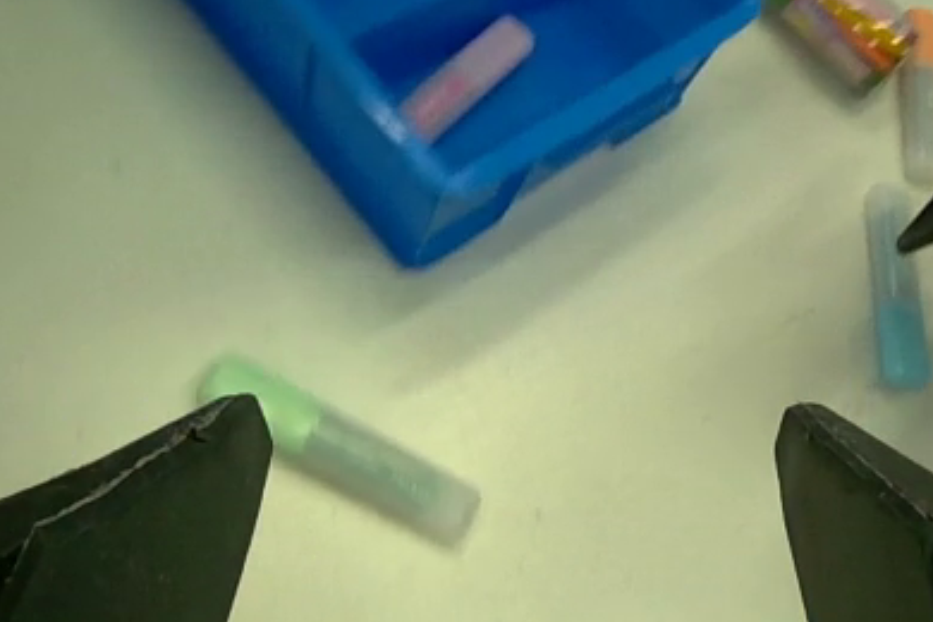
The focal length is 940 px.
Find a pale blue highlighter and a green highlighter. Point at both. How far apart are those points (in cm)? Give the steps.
Pale blue highlighter: pixel (895, 283), depth ≈ 48.3 cm
Green highlighter: pixel (333, 448), depth ≈ 36.5 cm
Gap across the image ≈ 27.1 cm
Depth gap = 48.3 − 36.5 = 11.8 cm
Straight-line distance = √(gap across the image² + depth gap²) = √(27.1² + 11.8²) = 29.6 cm
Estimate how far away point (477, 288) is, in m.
0.423
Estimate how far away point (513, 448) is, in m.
0.400
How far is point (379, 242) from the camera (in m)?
0.416
